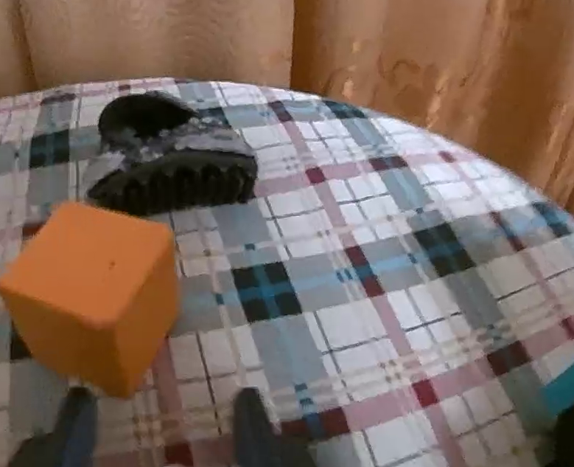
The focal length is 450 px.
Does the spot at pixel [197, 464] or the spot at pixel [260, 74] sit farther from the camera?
The spot at pixel [260, 74]
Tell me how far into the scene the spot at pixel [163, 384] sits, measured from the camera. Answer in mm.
Approx. 128 mm
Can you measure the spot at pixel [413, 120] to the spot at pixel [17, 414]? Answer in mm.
Approx. 490 mm
